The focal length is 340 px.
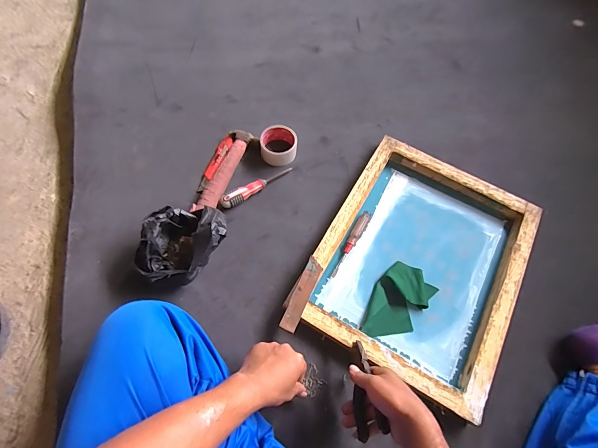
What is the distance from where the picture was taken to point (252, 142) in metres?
0.80

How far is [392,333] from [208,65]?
782mm

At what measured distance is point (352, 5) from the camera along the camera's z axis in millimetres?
1031

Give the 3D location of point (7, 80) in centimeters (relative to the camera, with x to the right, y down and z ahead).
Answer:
(-77.8, -38.3, 87.1)

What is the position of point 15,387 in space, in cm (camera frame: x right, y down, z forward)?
(-50.4, 29.0, 58.1)

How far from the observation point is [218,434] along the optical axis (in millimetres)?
419

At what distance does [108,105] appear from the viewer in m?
0.79

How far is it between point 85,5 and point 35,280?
785mm

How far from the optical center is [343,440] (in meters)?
0.57

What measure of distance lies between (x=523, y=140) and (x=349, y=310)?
646 mm

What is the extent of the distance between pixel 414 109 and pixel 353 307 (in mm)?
529

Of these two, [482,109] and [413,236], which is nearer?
[413,236]

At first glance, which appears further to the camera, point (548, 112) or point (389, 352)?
point (548, 112)

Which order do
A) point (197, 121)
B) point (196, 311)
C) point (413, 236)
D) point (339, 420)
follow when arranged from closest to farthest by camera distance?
point (339, 420)
point (196, 311)
point (413, 236)
point (197, 121)

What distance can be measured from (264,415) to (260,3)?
1042mm

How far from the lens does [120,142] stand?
2.528ft

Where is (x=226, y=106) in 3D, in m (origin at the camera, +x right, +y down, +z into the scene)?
(-0.186, -0.301, 0.858)

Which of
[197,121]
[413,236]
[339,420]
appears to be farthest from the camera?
[197,121]

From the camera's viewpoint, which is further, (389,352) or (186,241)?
(186,241)

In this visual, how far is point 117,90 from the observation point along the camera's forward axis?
2.641 ft

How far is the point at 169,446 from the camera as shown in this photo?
1.217ft

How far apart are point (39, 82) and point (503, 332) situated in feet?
4.04

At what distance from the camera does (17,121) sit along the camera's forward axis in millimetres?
822
